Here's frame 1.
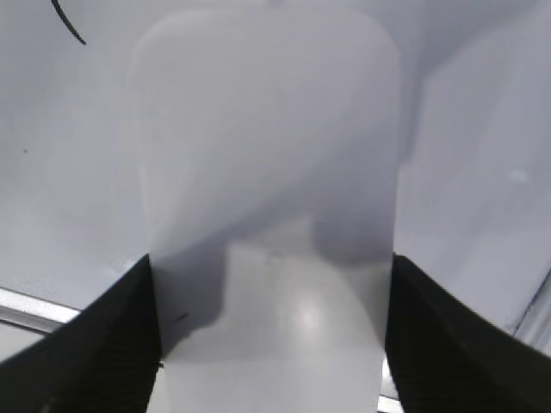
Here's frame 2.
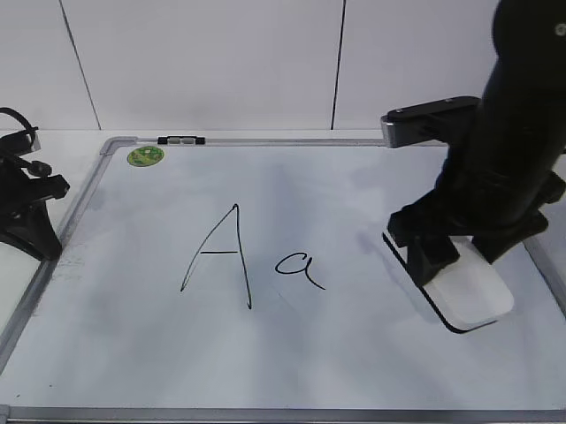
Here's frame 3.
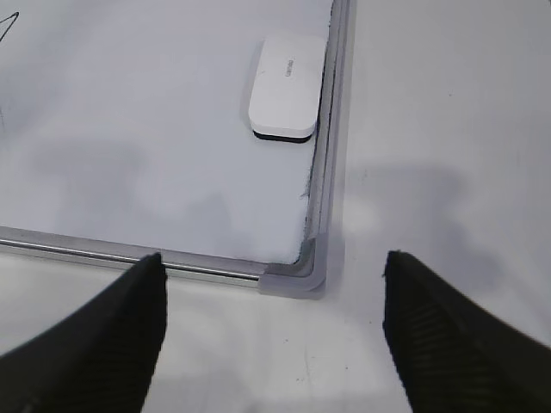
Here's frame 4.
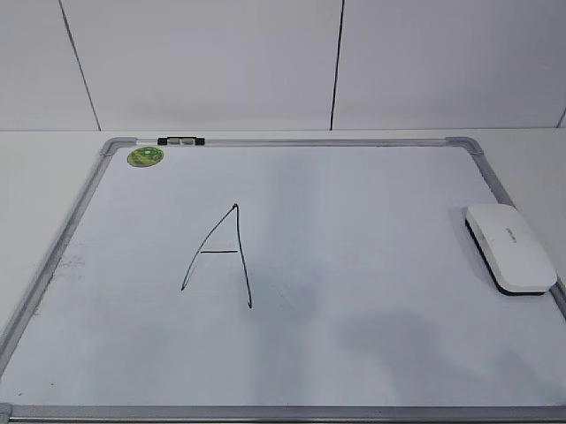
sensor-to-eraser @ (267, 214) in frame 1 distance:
10 cm
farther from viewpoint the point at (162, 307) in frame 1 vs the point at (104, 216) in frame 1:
the point at (104, 216) in frame 1
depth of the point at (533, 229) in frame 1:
22 cm
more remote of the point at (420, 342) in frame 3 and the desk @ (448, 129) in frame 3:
the desk @ (448, 129) in frame 3
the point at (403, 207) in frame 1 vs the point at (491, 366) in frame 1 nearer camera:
the point at (491, 366) in frame 1
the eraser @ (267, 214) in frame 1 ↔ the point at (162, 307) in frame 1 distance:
4 cm
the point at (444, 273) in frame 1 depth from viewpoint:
23 cm
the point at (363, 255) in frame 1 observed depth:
11 cm
